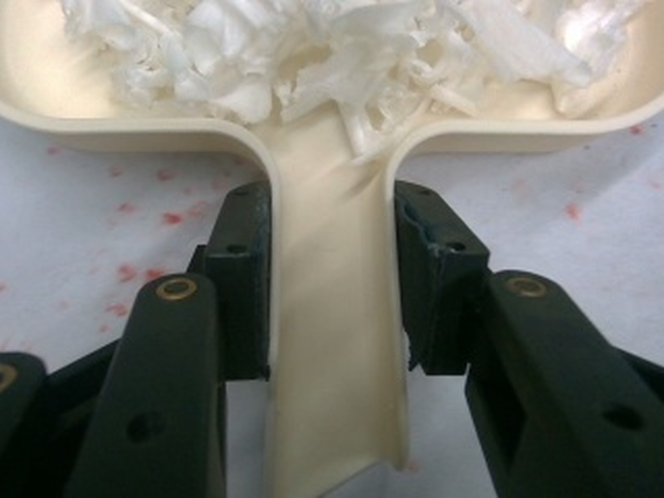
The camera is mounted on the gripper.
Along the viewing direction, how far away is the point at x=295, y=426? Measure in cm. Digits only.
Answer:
9.5
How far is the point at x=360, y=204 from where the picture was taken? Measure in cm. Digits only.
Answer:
10.5
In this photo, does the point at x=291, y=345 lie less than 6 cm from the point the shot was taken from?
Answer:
no
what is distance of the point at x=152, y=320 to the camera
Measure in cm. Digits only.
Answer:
6.3
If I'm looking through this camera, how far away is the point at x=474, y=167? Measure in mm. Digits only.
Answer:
114
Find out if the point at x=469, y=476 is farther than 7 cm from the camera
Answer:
yes
